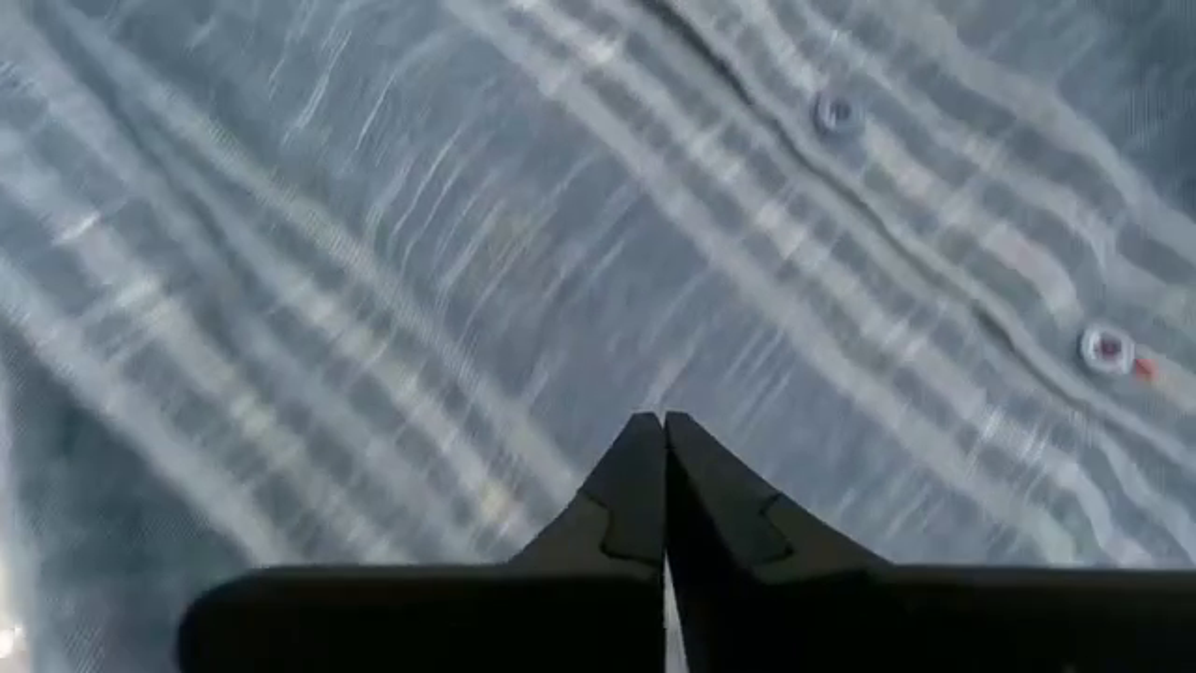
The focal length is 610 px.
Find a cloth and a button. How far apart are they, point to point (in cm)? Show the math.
Cloth: at (413, 232), depth ≈ 17.0 cm
Button: at (1107, 344), depth ≈ 17.6 cm
Difference in the image plane ≈ 20.4 cm
Depth difference = 17.6 - 17.0 = 0.6 cm
Total distance = √(difference in the image plane² + depth difference²) = √(20.4² + 0.6²) = 20.4 cm
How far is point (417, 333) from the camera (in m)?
0.17
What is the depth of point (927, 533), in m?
0.17
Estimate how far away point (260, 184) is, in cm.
16.8
